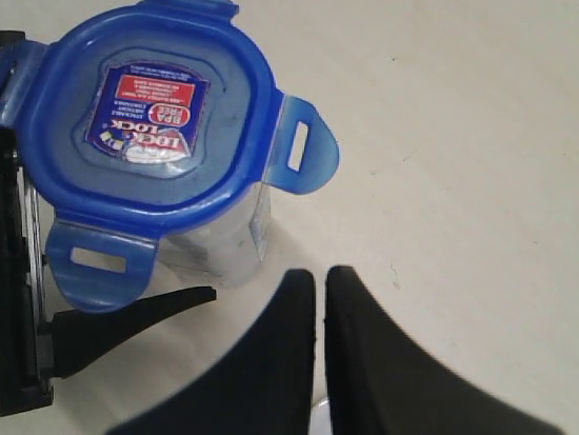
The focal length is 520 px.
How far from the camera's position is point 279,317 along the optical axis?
92 mm

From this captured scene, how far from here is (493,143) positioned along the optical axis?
363 millimetres

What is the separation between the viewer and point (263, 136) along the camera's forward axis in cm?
17.4

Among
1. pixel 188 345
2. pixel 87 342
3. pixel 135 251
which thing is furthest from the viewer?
pixel 188 345

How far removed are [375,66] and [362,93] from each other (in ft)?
0.082

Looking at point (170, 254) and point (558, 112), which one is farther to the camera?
point (558, 112)

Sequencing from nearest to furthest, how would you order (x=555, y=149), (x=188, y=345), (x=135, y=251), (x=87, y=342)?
(x=135, y=251) → (x=87, y=342) → (x=188, y=345) → (x=555, y=149)

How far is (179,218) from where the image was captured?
167mm

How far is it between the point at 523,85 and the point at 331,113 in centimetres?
14.5

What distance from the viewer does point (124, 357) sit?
31.9 centimetres

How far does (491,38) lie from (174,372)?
1.074 feet

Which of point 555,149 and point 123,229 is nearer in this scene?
point 123,229

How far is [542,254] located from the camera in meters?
0.339

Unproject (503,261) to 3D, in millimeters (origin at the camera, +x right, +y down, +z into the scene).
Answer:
(139, 28, 337)

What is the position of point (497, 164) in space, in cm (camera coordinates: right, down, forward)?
(14.5, -3.7, 35.8)

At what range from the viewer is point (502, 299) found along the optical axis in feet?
1.082

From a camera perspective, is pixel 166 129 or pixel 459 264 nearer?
pixel 166 129

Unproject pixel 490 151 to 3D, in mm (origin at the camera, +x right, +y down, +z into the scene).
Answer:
(141, -47, 361)

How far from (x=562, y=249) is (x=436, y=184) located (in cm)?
9.0

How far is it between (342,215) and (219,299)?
0.096 metres

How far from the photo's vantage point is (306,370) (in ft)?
0.255

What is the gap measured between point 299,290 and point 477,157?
29.3 cm

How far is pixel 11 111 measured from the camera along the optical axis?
0.592ft
